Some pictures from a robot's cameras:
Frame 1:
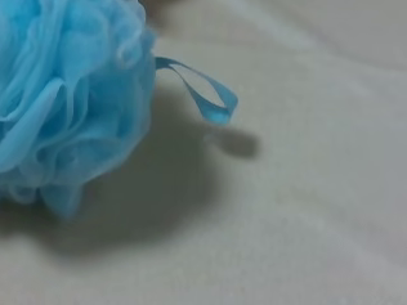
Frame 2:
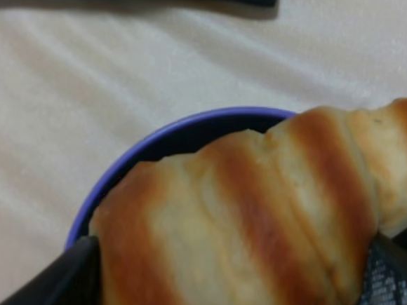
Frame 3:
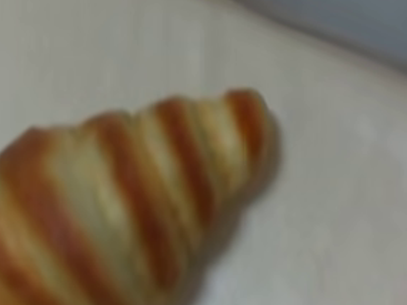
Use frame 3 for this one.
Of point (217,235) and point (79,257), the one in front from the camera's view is point (79,257).
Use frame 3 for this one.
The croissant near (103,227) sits 29 cm from the camera.
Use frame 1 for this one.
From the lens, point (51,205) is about 41 cm away.
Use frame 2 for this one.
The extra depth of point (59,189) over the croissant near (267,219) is 11 cm.
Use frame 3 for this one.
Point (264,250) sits 34 cm from the camera.
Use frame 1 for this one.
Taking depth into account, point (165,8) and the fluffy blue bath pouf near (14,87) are 20 cm apart.
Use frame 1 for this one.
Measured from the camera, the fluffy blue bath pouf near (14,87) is 36 cm away.
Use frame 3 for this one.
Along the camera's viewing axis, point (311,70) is 36 cm out.
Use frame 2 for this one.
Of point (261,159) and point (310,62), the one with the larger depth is point (310,62).
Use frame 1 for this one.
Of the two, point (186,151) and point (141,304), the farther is point (186,151).
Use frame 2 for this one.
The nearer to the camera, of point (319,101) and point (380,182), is point (380,182).
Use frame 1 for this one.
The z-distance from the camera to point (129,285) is 41 cm.
